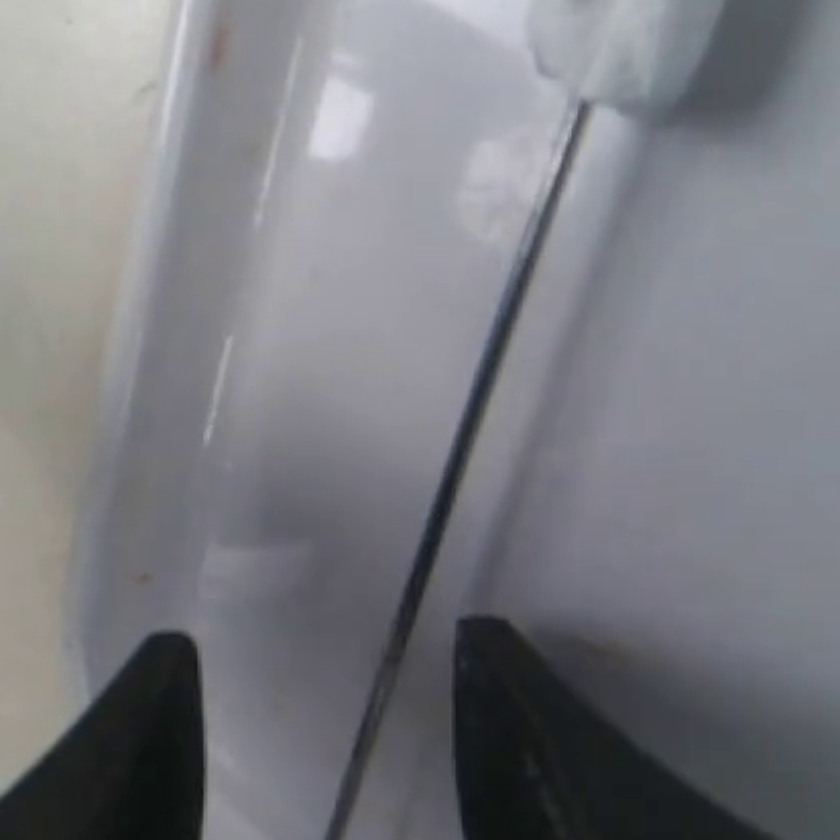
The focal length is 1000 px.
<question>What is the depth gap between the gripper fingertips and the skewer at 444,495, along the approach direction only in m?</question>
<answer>0.020 metres</answer>
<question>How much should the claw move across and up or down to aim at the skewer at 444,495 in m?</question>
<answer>0.016 metres right, 0.020 metres up</answer>
